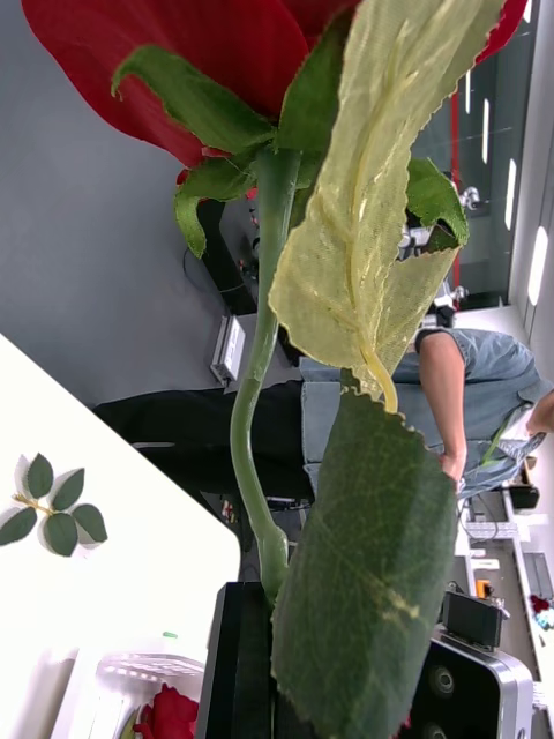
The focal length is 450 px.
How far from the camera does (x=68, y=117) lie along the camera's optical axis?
1646mm

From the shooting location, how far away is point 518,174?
5084mm

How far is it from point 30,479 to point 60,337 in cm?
116.4

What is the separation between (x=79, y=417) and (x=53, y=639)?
23.4 centimetres

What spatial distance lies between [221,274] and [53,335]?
1.311 metres

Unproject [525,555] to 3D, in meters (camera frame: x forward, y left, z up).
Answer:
(4.407, -2.469, -1.834)

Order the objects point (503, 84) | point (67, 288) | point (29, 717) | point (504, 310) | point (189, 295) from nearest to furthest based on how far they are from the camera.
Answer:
1. point (29, 717)
2. point (67, 288)
3. point (189, 295)
4. point (503, 84)
5. point (504, 310)

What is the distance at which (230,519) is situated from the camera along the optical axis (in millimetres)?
2189

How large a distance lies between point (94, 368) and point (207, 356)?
925mm

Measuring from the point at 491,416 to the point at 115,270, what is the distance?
1.471m

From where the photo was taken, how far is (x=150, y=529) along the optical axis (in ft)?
2.114

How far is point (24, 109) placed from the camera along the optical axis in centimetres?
145.2

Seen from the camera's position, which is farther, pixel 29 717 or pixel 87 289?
pixel 87 289

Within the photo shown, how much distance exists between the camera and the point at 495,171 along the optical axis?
200.71 inches

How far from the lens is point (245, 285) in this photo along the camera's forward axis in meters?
2.678

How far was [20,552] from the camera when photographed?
0.438 meters

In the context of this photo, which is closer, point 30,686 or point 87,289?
point 30,686

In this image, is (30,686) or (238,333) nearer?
(30,686)

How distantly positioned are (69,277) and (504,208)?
17.597 ft

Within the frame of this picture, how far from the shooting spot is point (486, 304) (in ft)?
19.897

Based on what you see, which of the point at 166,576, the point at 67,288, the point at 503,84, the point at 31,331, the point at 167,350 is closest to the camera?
the point at 166,576

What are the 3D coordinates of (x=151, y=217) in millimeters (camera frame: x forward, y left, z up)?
(2114, 575, 713)

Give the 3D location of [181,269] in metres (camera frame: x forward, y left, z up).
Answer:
(2.341, 0.479, 0.518)
